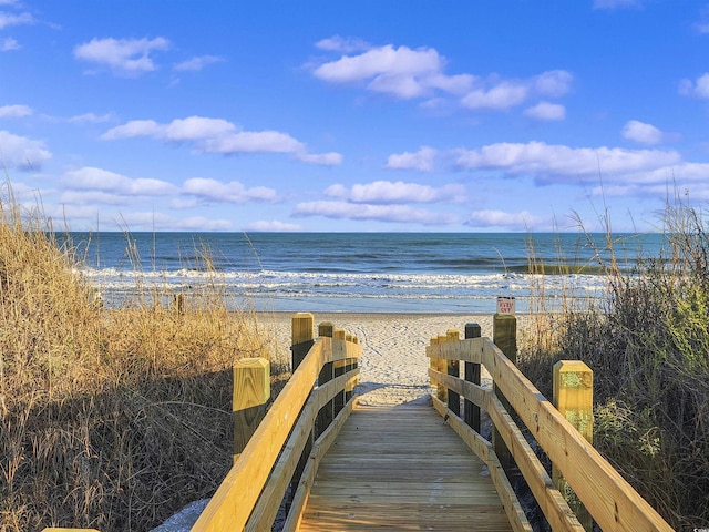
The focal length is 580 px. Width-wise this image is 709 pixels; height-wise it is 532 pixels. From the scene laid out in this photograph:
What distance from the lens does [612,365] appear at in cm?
477

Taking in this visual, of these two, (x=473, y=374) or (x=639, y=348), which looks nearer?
(x=639, y=348)

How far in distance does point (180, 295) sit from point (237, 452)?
4.22 meters

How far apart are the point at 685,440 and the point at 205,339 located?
4245 mm

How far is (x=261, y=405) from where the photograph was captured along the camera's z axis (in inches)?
102

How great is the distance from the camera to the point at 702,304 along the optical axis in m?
3.89

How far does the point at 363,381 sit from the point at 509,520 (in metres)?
6.65

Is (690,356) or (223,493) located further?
(690,356)

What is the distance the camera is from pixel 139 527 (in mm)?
4094

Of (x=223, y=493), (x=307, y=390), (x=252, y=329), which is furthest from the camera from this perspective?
(x=252, y=329)

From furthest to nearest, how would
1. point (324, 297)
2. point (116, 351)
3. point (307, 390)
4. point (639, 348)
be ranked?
point (324, 297) → point (116, 351) → point (639, 348) → point (307, 390)

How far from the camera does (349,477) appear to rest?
13.3 feet

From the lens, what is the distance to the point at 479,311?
18.5 m

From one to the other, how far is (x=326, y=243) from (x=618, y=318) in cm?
6206

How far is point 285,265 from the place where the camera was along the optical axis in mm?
39250

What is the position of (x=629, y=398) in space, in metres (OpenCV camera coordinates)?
(1.83, 0.88, 3.88)

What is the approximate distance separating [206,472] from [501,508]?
232cm

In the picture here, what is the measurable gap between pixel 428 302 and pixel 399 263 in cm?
2047

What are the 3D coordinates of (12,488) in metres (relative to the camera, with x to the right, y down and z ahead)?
(-2.27, 1.48, 3.88)

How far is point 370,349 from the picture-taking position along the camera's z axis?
12.6 meters

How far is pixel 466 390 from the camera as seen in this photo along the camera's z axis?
521 cm

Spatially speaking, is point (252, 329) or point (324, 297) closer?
point (252, 329)

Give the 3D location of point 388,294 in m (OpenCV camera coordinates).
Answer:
(1.38, 1.15, 23.78)
